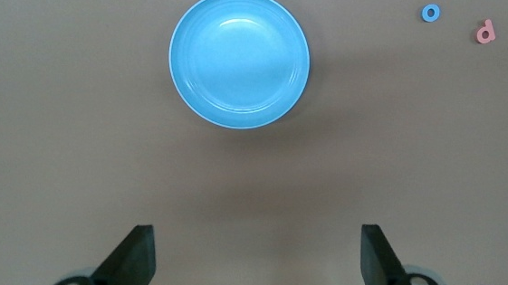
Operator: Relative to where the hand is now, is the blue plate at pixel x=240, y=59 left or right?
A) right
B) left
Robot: B
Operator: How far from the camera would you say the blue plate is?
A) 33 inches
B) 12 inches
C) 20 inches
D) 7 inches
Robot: C
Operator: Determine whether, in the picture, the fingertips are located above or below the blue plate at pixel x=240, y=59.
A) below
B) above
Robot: A
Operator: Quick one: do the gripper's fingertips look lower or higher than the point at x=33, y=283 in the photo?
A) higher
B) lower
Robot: A
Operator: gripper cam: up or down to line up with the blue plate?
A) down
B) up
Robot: B
